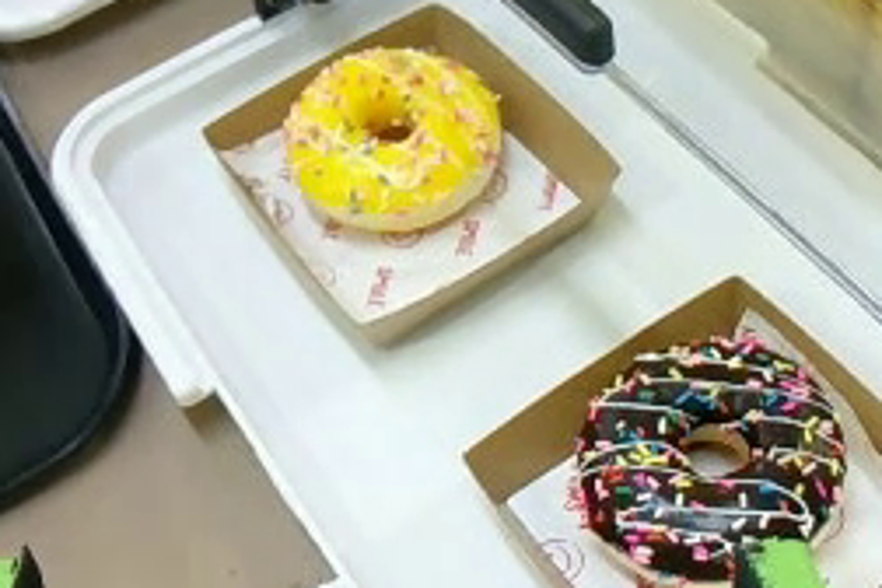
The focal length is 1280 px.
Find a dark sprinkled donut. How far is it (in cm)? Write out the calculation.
Position in the image: (722, 393)
Endpoints: (583, 489), (836, 433)
Span in the image = √((836 − 583)² + (489 − 433)²) = 259 px
True span ≈ 9.4 cm
Distance from the camera = focal length × true span / span in the image = 1280 × 9.4 / 259 = 46.5 cm
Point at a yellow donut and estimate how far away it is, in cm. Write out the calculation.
Position in the image: (393, 131)
Endpoints: (285, 141), (502, 141)
Span in the image = 502 − 285 = 217 px
True span ≈ 9.6 cm
Distance from the camera = focal length × true span / span in the image = 1280 × 9.6 / 217 = 56.6 cm
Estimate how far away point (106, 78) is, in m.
0.69
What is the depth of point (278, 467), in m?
0.49
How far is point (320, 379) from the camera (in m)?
0.53
